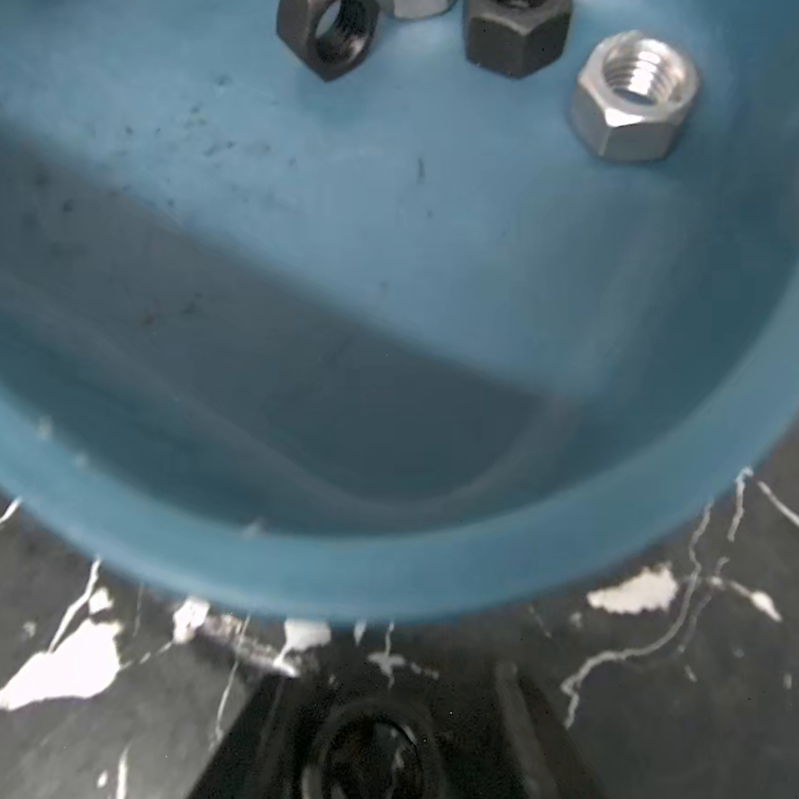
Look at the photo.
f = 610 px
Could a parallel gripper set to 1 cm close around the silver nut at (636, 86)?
nope

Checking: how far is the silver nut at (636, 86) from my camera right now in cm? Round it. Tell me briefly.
Looking through the camera, the silver nut at (636, 86) is about 13 cm away.

